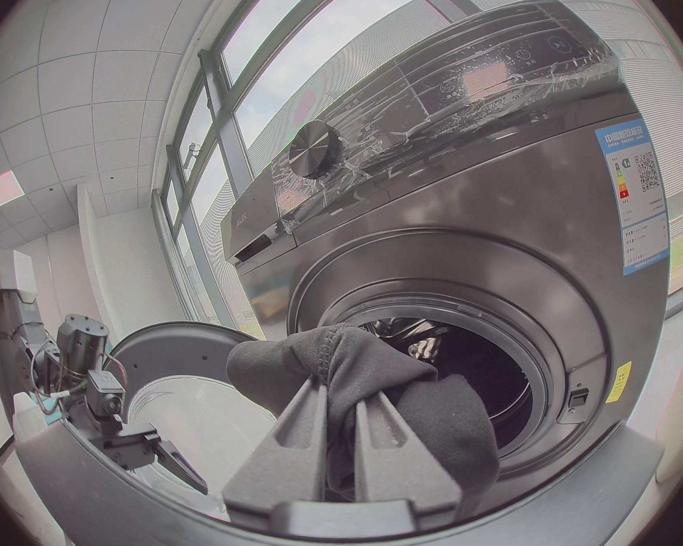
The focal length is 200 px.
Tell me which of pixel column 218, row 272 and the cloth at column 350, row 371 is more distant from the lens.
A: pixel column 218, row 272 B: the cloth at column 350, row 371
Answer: A
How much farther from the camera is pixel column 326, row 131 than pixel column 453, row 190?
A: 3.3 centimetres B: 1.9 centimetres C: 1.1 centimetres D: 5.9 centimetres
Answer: A
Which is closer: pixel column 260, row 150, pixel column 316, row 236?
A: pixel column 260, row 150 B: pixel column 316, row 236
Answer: B
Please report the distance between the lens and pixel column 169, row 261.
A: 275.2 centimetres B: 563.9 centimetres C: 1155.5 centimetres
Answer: A
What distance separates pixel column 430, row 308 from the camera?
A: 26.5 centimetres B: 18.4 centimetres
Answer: B
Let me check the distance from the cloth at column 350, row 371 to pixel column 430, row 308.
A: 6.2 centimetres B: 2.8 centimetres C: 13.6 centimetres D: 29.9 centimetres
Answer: C
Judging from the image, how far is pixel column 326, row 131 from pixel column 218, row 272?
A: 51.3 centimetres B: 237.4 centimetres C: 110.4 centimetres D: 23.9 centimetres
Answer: B
